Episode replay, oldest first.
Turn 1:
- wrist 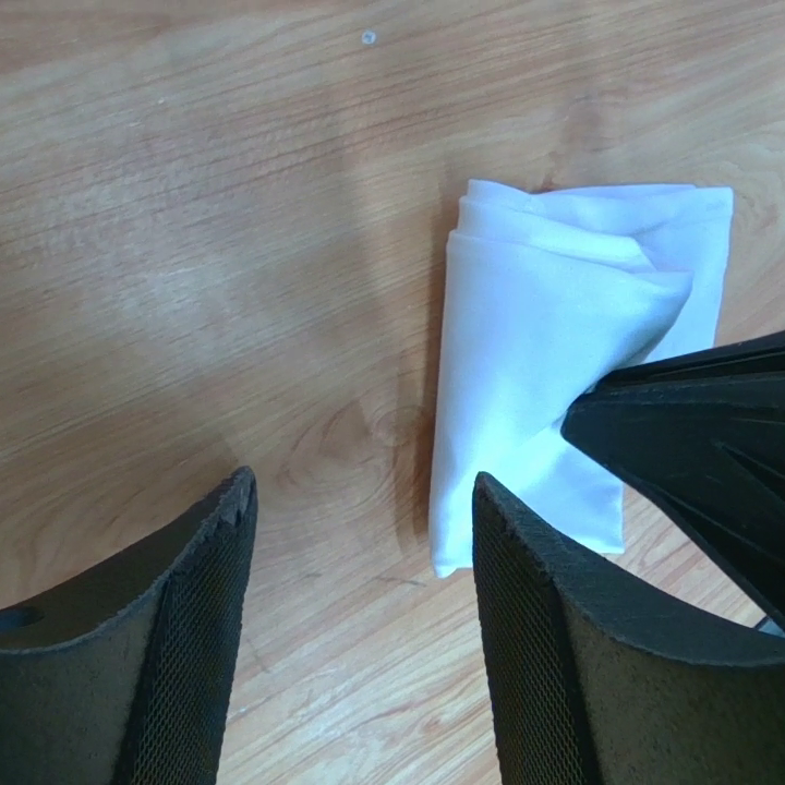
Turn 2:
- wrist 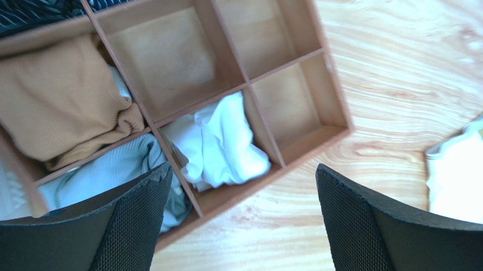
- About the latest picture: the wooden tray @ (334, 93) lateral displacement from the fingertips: Right by 8.8 centimetres.
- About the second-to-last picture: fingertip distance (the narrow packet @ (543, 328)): 5.5 centimetres.
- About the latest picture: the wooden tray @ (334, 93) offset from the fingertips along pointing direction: 10.8 centimetres.
